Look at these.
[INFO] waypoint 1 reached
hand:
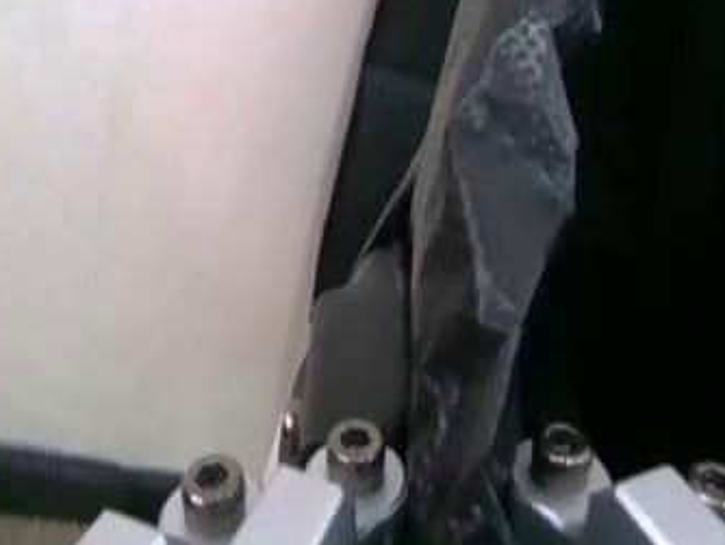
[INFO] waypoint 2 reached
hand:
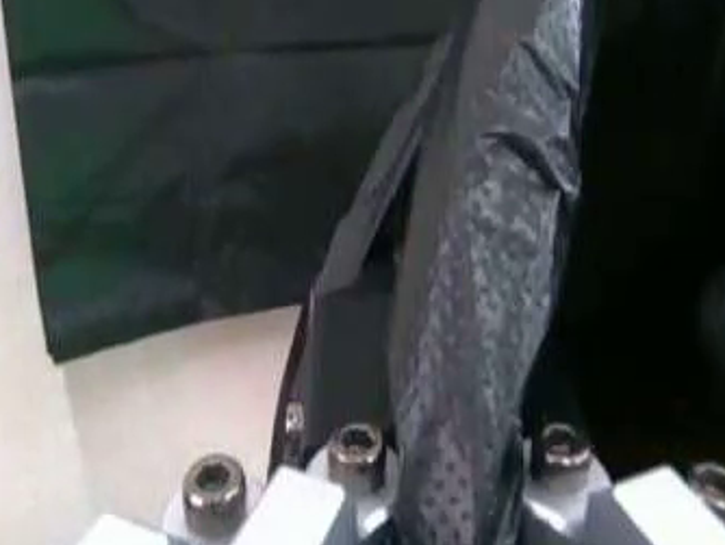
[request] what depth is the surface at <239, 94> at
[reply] 36.5cm.
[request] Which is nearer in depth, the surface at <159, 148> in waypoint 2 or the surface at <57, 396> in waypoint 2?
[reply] The surface at <159, 148> in waypoint 2.
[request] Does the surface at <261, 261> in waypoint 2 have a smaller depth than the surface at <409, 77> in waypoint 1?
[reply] Nope.
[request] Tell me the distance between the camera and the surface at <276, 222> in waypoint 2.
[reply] 39.6cm.
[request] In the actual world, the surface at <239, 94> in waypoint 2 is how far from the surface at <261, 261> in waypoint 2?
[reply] 7.5cm.
